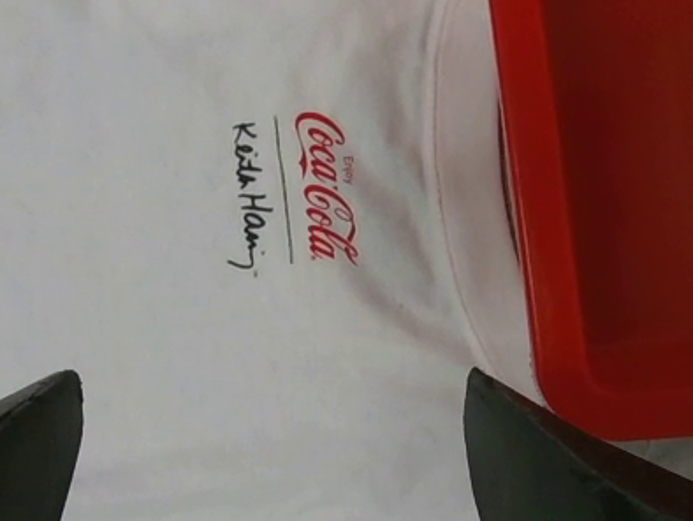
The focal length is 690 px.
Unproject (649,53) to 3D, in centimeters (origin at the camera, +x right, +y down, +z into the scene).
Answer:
(11.1, -7.5, 26.6)

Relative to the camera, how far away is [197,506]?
0.29 m

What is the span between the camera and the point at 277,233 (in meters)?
0.29

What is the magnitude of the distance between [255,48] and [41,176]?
0.11m

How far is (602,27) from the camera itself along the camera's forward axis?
26.9 centimetres

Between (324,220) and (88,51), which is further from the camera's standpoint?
(88,51)

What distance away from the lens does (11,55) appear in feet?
1.03

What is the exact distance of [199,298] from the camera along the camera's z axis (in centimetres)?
29.3

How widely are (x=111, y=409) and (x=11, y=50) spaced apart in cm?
17.3

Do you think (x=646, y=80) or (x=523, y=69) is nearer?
(x=523, y=69)

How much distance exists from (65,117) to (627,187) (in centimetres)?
23.7

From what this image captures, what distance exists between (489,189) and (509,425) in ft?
0.55

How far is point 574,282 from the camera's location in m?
0.19

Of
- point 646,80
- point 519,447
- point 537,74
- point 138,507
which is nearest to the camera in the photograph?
point 519,447

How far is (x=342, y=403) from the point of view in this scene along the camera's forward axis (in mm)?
279

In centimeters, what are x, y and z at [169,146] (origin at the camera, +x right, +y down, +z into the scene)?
(-7.7, -4.9, 29.9)

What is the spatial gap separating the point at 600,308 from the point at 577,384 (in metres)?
0.08

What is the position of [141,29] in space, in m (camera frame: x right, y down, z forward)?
(-0.090, -0.102, 0.305)

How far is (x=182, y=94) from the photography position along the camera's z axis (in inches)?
11.79

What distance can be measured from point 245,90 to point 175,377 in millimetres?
126

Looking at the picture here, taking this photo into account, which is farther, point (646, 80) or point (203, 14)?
point (203, 14)

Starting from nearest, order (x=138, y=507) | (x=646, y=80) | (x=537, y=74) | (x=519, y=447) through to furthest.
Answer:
(x=519, y=447) → (x=537, y=74) → (x=646, y=80) → (x=138, y=507)

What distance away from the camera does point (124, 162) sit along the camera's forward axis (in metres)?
0.30
